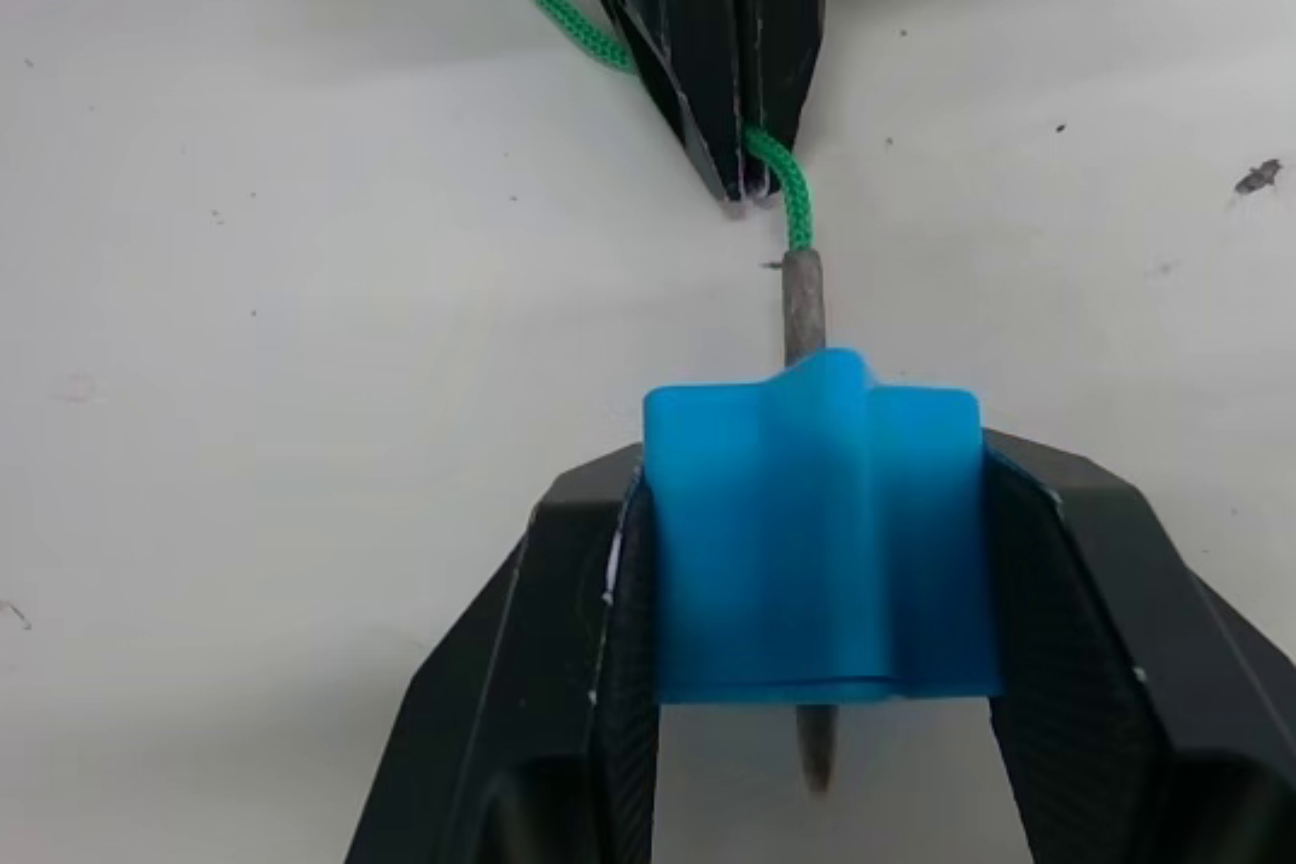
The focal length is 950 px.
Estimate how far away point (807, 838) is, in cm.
8.2
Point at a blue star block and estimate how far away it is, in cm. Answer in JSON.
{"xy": [824, 539], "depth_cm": 7.8}
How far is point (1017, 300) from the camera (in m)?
0.112
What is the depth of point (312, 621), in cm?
10.2
